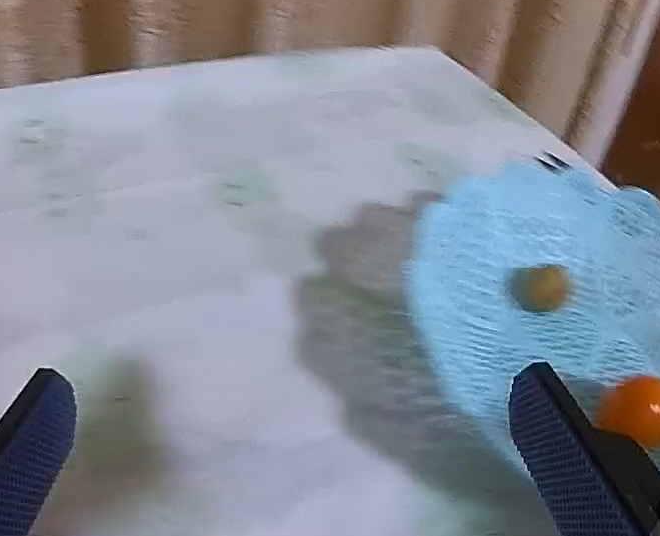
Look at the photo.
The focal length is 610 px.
Depth check: is pixel 470,438 in front of pixel 601,43 from the camera's point of view? Answer: yes
What is the depth value of pixel 437,488? Give it in inches. Leave out the unit. Answer: 9.7
From the camera, how far is pixel 377,251? Give it in inches. Leave out the unit. Answer: 13.8
Would you say pixel 419,293 lies more than 20 in from where the camera is? Answer: no
Estimate the camera's range to pixel 519,266. Give it in inches. Leave out the unit. Answer: 13.2
i need the depth for pixel 529,3
Give it in inches. Leave out the unit. Answer: 34.0
